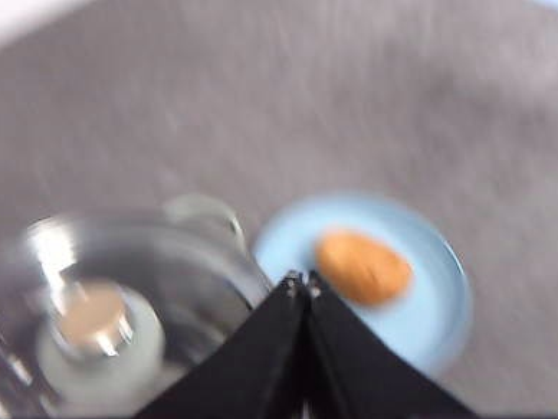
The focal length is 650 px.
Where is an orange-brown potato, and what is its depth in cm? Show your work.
Pixel: (367, 271)
Endpoints: (315, 246), (404, 290)
Size in the image = sqrt((404 - 315)**2 + (290 - 246)**2) = 99 px
True size ~ 8.9 cm
Depth = focal length * true size / size in the image = 650 * 8.9 / 99 = 58.4 cm
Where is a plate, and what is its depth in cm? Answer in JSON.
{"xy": [424, 324], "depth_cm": 60.0}
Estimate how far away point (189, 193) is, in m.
0.702
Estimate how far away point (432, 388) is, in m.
0.086
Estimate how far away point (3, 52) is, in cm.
85.2
